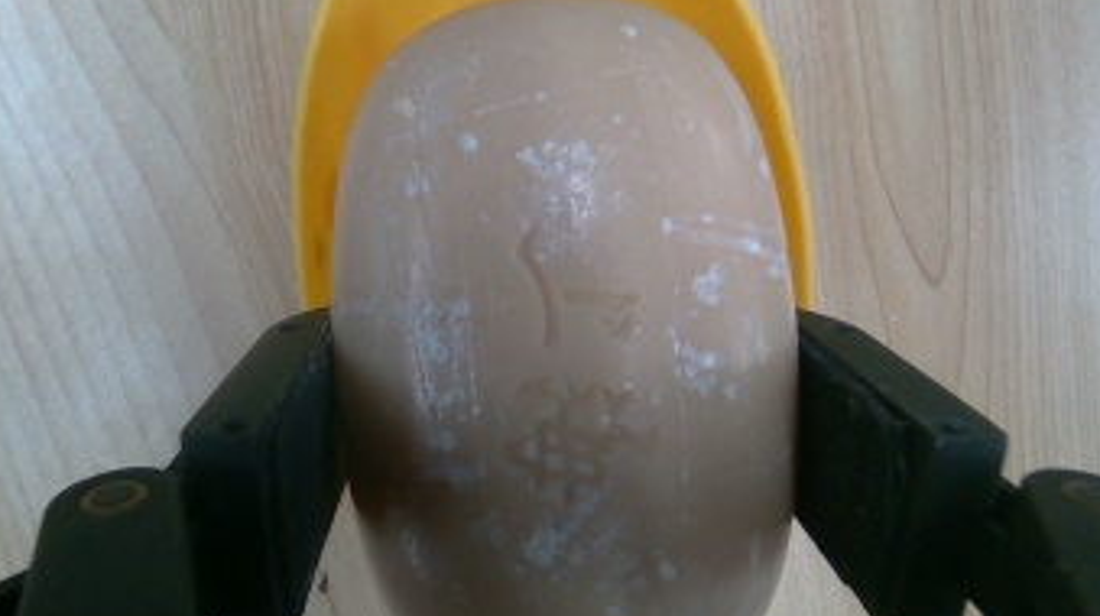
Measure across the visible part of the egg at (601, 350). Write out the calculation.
Real size: about 5.0 cm
Edge pixels: (335, 350), (796, 350)
Size in pixels = 796 - 335 = 461 px
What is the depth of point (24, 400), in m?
0.164
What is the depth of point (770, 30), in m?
0.153
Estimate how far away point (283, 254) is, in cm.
15.8
